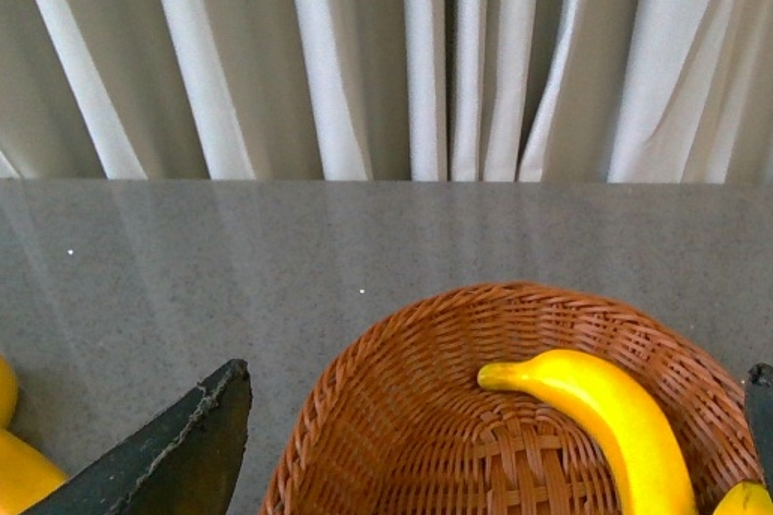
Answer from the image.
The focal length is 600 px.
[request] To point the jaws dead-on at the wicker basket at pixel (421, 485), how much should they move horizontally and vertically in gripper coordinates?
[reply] left 2.4 cm; down 21.7 cm
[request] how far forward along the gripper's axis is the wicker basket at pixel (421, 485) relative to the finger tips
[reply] around 14.9 cm
